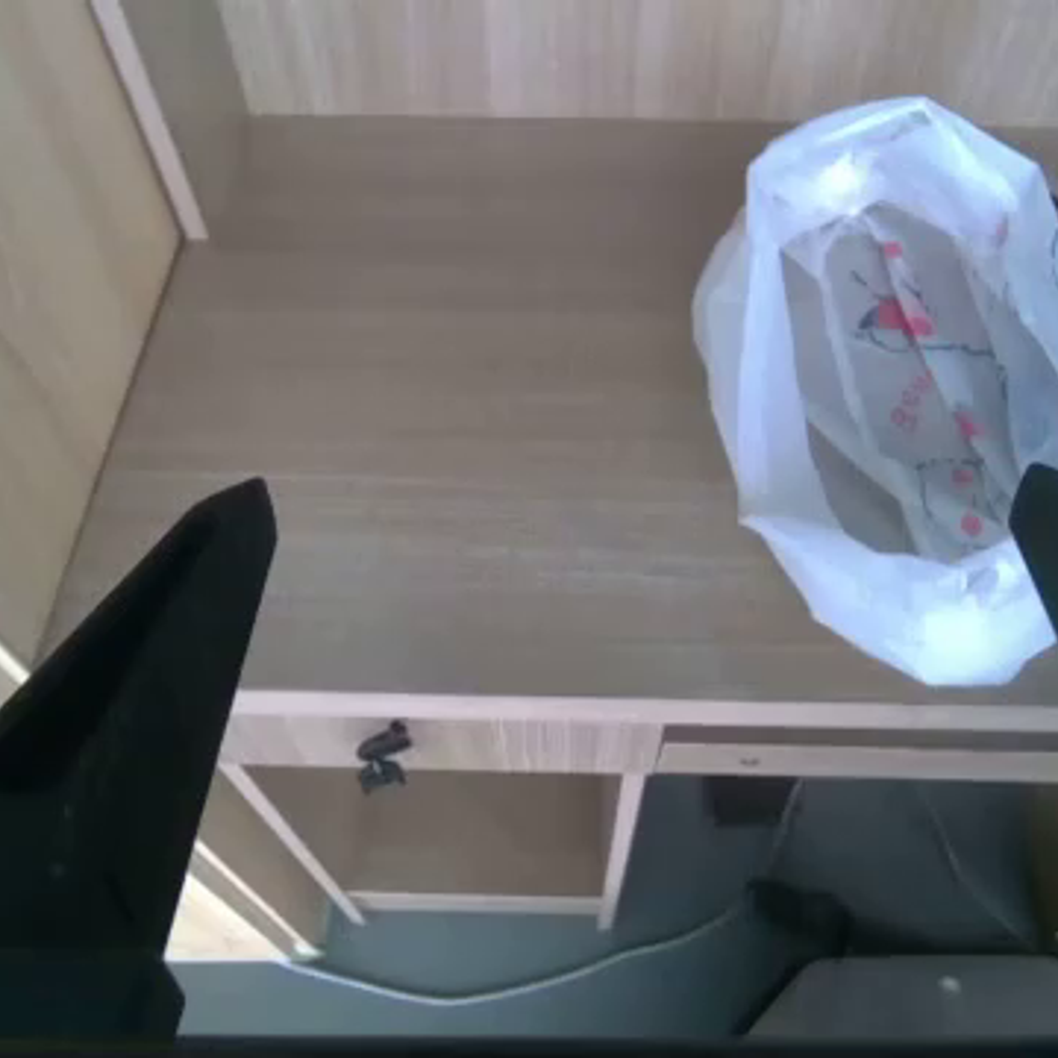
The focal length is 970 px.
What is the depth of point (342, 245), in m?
0.63
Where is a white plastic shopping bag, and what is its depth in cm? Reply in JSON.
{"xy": [912, 348], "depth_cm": 57.6}
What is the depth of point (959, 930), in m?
1.04
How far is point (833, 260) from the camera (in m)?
0.61
